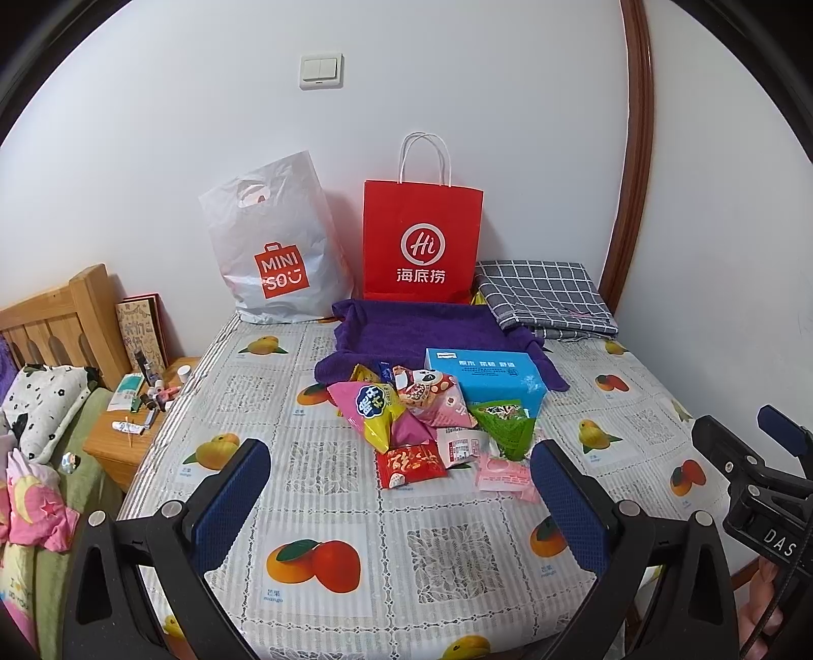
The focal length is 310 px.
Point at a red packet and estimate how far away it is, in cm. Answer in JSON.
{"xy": [413, 464], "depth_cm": 29.9}
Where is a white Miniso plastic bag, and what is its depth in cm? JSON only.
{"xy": [278, 251], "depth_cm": 50.7}
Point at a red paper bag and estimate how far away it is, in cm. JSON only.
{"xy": [421, 230], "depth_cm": 55.0}
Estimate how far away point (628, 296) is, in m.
0.704
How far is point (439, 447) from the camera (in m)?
0.337
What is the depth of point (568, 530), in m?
0.073
